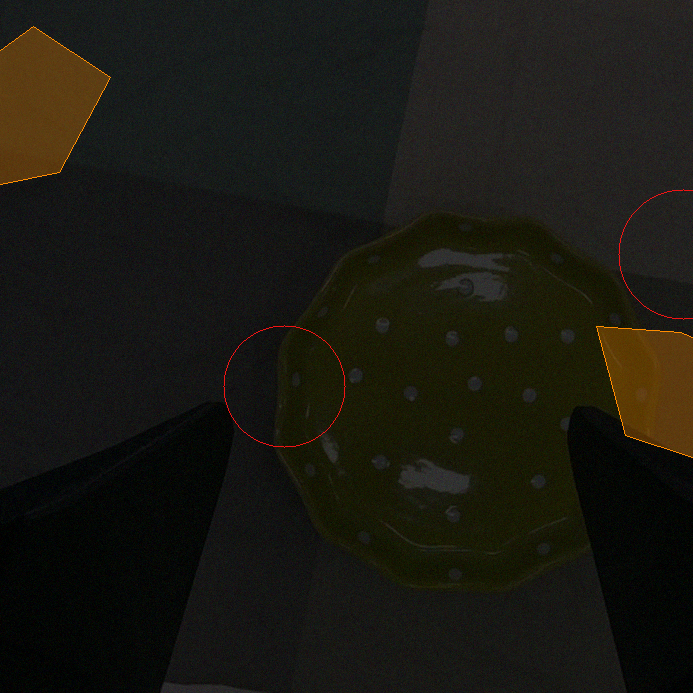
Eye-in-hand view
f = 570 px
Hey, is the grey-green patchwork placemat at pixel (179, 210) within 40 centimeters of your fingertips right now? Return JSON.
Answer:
{"result": true}
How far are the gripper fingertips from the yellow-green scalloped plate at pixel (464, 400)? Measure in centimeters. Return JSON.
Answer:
{"result_cm": 15.1}
